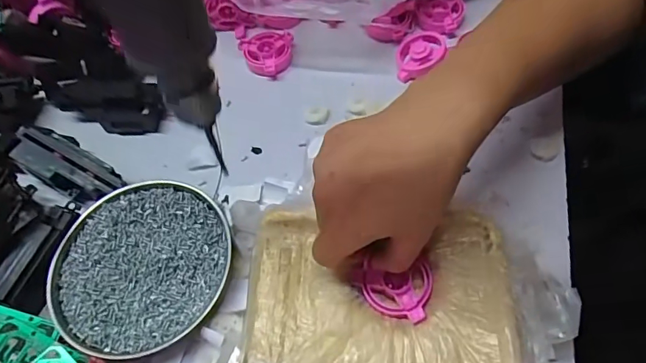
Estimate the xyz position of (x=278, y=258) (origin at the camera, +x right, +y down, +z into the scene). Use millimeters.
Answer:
(-32, 56, 327)

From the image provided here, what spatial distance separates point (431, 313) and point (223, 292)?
150 millimetres

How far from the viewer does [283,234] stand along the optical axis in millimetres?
336

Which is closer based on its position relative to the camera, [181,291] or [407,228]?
[407,228]

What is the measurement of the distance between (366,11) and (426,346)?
0.285 metres

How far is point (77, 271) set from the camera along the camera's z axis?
13.58 inches

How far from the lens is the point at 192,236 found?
0.358 metres

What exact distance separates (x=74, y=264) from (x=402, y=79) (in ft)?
1.069

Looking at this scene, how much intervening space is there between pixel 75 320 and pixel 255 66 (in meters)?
0.273

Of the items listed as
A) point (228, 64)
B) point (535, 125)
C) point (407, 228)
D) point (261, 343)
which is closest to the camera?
point (407, 228)

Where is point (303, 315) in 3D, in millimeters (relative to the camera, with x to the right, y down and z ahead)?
(-13, 90, 306)

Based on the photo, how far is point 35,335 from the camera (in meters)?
0.313

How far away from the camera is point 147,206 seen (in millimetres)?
368

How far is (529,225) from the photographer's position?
1.140 ft

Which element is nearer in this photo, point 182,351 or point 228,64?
point 182,351

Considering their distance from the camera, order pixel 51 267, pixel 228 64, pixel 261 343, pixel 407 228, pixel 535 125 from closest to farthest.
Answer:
pixel 407 228, pixel 261 343, pixel 51 267, pixel 535 125, pixel 228 64

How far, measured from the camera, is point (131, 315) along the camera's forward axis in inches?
13.11

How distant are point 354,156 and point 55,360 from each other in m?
0.247

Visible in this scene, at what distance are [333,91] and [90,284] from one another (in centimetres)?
26.7

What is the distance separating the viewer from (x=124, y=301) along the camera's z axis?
339 millimetres

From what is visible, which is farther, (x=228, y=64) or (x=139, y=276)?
(x=228, y=64)

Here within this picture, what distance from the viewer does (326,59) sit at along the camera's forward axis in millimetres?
460

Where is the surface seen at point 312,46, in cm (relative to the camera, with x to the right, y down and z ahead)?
(-1.1, -13.7, 46.1)
